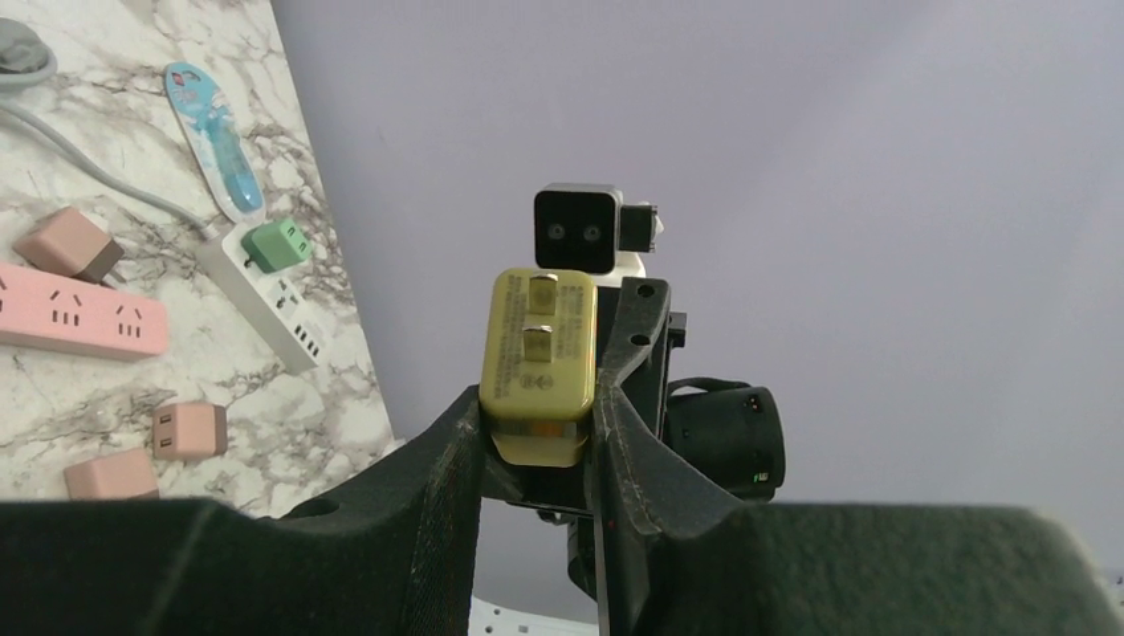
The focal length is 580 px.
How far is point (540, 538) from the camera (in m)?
0.780
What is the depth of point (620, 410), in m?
0.121
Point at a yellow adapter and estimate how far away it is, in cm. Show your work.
Pixel: (540, 357)
Edge pixels: (534, 465), (541, 270)
Size in pixels = sqrt((541 - 534)**2 + (465 - 270)**2) = 195 px
True size ~ 4.9 cm
Distance from the camera = focal length * true size / size in pixels = 580 * 4.9 / 195 = 14.6 cm
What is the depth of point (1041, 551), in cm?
3.3
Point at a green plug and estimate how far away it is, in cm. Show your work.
Pixel: (275, 244)
Edge pixels: (253, 257), (301, 233)
Size in pixels = sqrt((301 - 253)**2 + (257 - 233)**2) = 54 px
True size ~ 5.2 cm
Distance from the camera = focal length * true size / size in pixels = 580 * 5.2 / 54 = 55.9 cm
